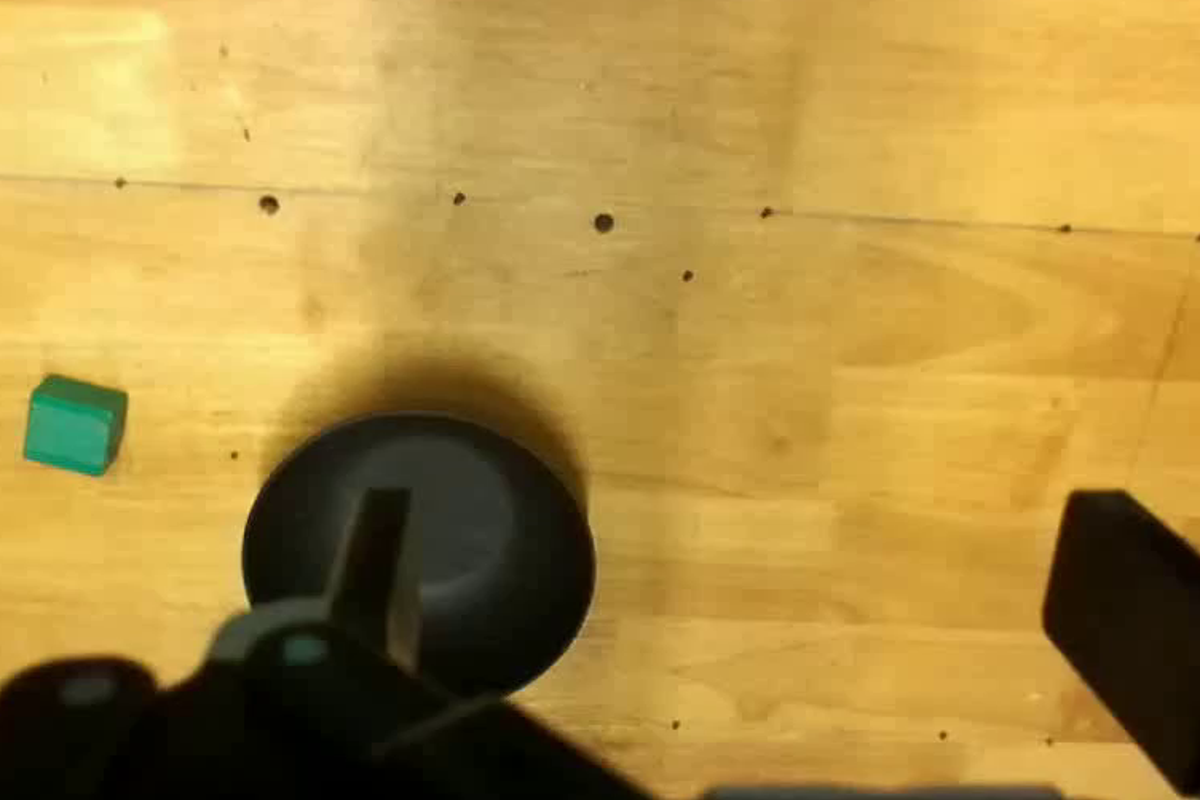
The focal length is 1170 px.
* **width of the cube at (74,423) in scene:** 3.8 cm.
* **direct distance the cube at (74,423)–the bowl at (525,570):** 19.6 cm.
